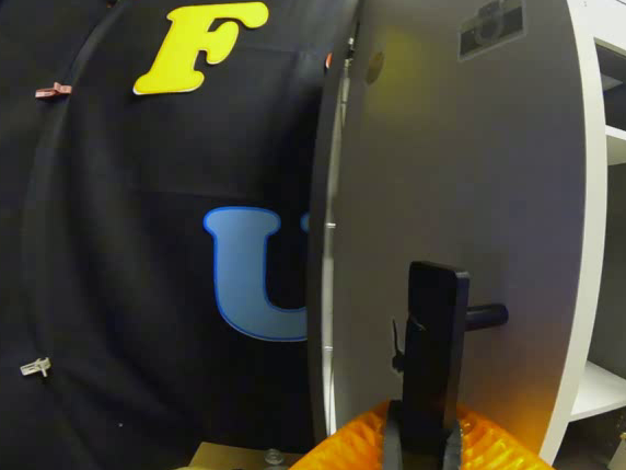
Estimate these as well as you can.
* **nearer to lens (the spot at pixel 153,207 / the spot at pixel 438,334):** The spot at pixel 438,334
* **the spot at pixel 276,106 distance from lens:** 20.7 cm
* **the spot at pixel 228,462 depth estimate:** 19.8 cm
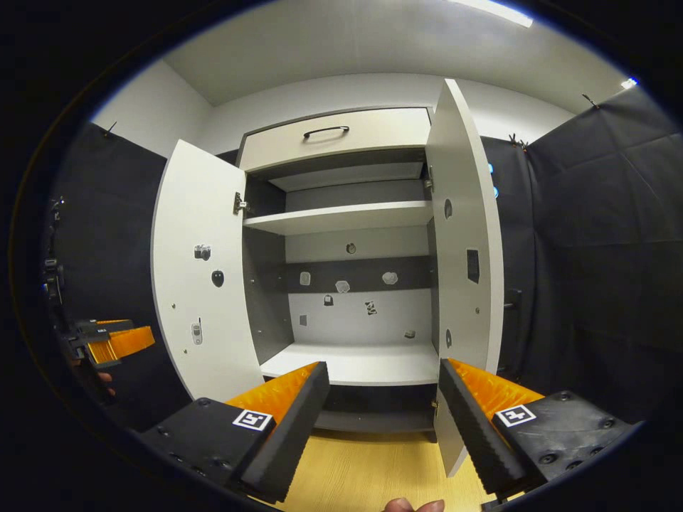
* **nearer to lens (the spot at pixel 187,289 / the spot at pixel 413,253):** The spot at pixel 187,289
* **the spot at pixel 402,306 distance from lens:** 69.7 cm
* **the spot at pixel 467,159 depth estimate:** 19.6 cm
